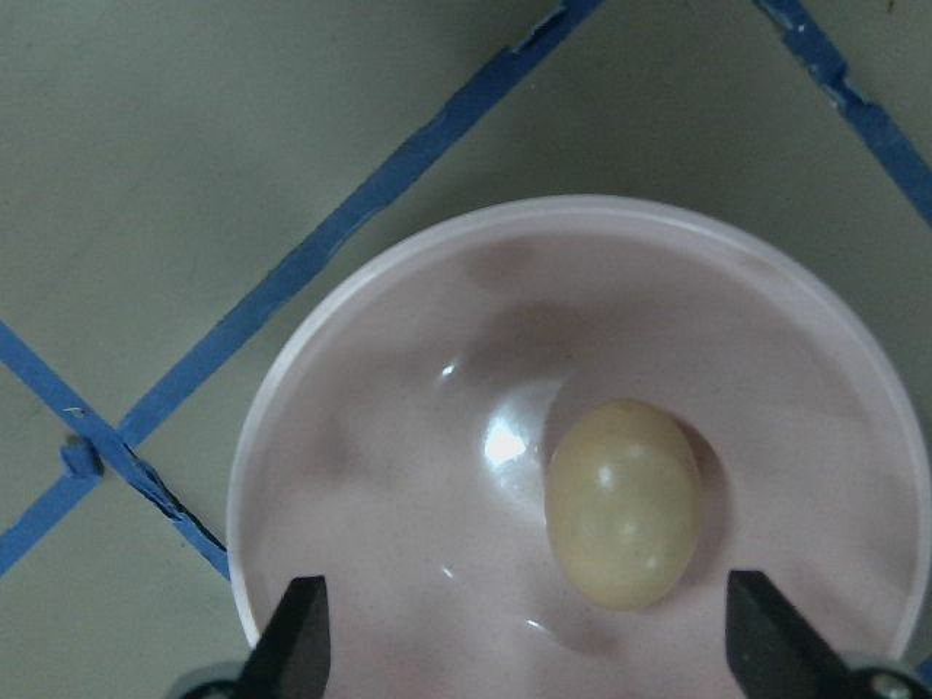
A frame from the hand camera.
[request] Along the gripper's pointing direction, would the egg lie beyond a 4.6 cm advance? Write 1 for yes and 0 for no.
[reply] 0
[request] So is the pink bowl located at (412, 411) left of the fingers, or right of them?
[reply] Left
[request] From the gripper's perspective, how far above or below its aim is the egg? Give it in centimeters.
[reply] Up 1.7 cm
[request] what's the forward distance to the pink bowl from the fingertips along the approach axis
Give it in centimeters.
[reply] About 3.8 cm
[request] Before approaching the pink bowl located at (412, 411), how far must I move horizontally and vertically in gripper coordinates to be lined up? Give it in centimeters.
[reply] Left 2.9 cm, then up 3.6 cm
